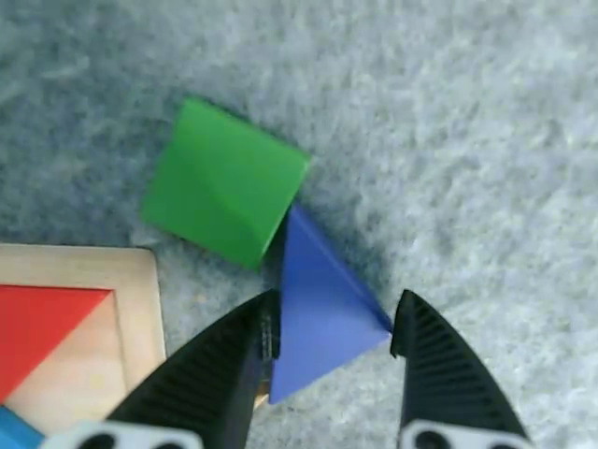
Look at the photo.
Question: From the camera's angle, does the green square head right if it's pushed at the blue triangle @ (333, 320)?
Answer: yes

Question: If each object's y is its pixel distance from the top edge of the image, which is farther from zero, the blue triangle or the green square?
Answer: the blue triangle

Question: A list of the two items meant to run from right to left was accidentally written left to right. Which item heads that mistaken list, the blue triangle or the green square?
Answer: the green square

